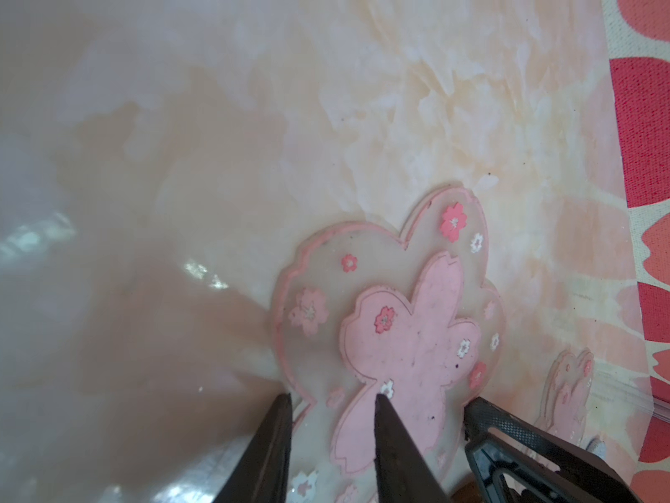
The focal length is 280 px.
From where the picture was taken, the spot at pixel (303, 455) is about 0.106 meters away.
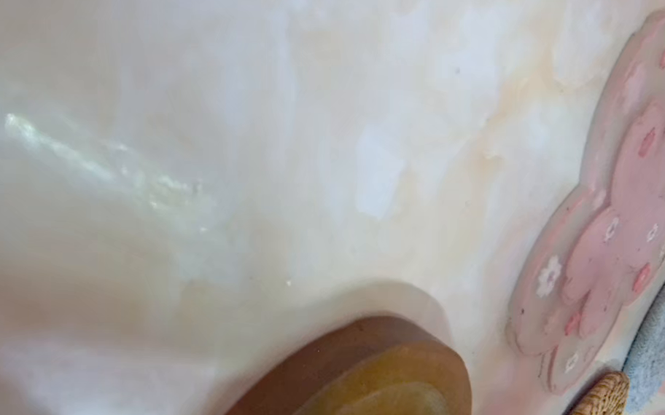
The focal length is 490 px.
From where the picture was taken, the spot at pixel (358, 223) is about 0.106 meters away.
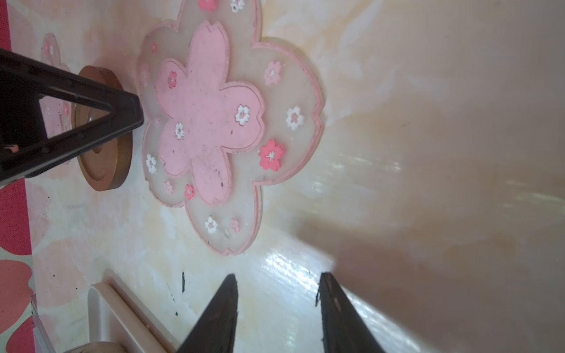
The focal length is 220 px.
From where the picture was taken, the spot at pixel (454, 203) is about 0.076 meters away.
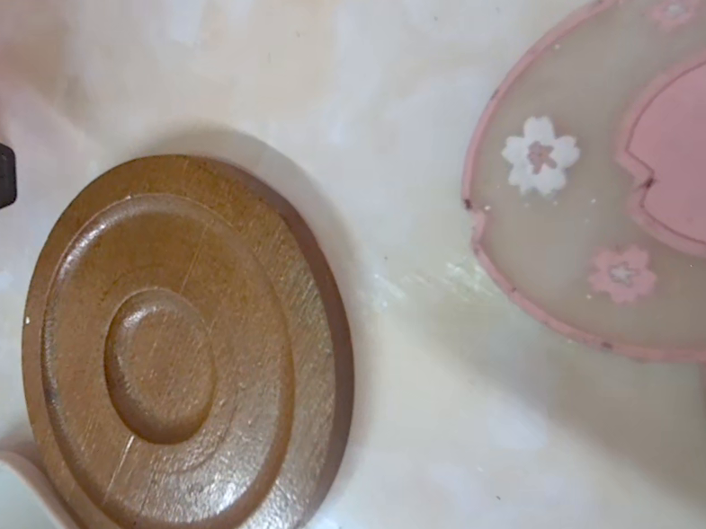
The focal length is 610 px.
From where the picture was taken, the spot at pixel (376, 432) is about 0.148 meters away.
